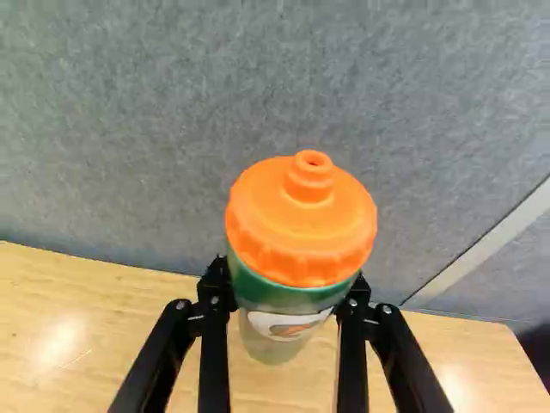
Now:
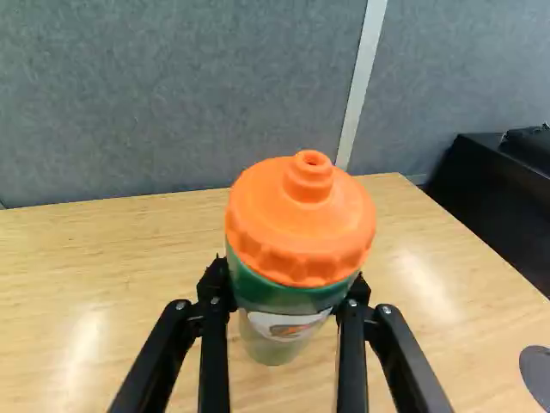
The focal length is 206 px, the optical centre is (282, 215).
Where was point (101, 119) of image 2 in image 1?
[93, 172]
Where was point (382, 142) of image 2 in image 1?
[504, 284]
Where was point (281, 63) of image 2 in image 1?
[404, 160]
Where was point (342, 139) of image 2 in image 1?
[446, 270]
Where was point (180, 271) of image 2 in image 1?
out of view
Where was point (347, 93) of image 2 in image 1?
[492, 221]
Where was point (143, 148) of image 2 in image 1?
[149, 216]
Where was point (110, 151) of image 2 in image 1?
[103, 208]
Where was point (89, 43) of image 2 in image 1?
[77, 64]
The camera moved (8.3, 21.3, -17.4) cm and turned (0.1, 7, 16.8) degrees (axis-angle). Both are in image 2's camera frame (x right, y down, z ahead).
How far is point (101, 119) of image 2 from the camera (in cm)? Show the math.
In image 1: (93, 172)
Lens distortion: small
With the camera's turn undone = (93, 172) rotated by (-0.1, -7, -16.8) degrees = (35, 235)
Parallax in y = 235 - 119 = 116 px
Pixels from centre = 235 - 215 = 20 px
Depth = (focal length · move down - pixels from centre · move ahead) / parallax = (206 · 21.3 - 20 · (-17.4)) / 116 = (4387.8 - (-348)) / 116 = 4735.8 / 116 = 40.8 cm
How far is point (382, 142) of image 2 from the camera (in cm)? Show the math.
In image 1: (504, 284)
Lens distortion: too large to triangulate
Estimated depth ≈ 57.0 cm
